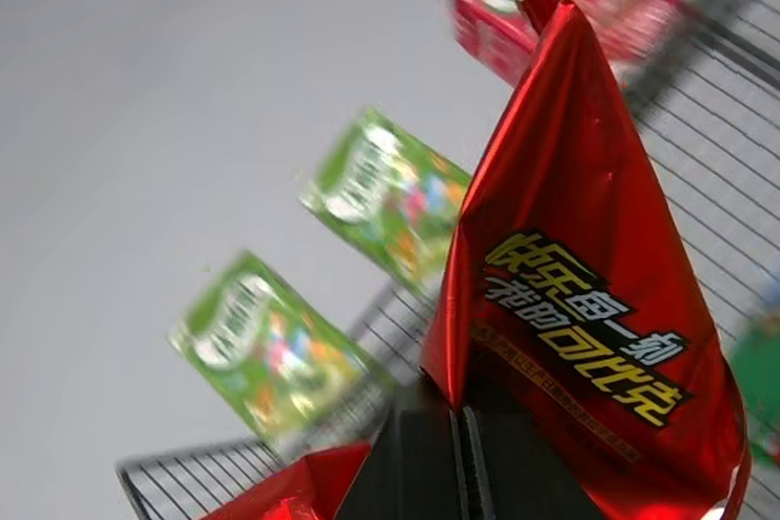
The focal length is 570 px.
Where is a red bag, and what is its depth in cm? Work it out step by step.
Pixel: (573, 301)
Endpoints: (427, 369), (689, 267)
Size in pixels = √((689 − 427)² + (369 − 267)²) = 281 px
Real size ≈ 4.5 cm
Depth = focal length × real size ÷ size in pixels = 570 × 4.5 ÷ 281 = 9.1 cm
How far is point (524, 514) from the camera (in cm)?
6.6
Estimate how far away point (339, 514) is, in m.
0.07
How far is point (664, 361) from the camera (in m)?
0.10
